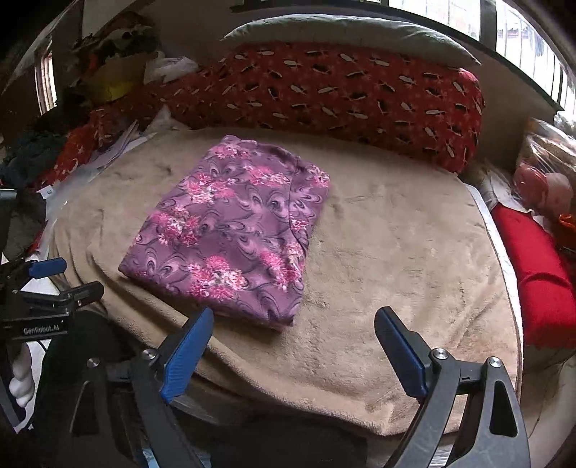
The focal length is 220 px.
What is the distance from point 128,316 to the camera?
0.20m

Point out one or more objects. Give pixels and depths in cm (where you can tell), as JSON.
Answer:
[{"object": "long red bolster", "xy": [342, 97], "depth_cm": 46.9}, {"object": "red cloth", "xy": [536, 270]}, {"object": "grey pillow", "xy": [345, 32]}]

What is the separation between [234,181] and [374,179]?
10.11 inches

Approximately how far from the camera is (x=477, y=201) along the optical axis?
14.76 inches

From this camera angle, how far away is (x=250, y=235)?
24.5 cm

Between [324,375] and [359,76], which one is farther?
[359,76]

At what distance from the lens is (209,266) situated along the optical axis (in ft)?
0.73

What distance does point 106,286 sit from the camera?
228 millimetres

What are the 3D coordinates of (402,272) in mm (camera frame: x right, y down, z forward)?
(139, 33, 254)

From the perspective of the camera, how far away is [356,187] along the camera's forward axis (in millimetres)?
365

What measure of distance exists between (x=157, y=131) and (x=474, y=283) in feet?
3.13

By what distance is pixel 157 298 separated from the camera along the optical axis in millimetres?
212

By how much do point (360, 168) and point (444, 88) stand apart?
1.137ft

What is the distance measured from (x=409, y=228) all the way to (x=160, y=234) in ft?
1.13

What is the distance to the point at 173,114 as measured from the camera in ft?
2.04

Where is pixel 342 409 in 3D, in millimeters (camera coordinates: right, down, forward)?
(43, 140, 149)

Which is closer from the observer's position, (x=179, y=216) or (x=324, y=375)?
(x=324, y=375)
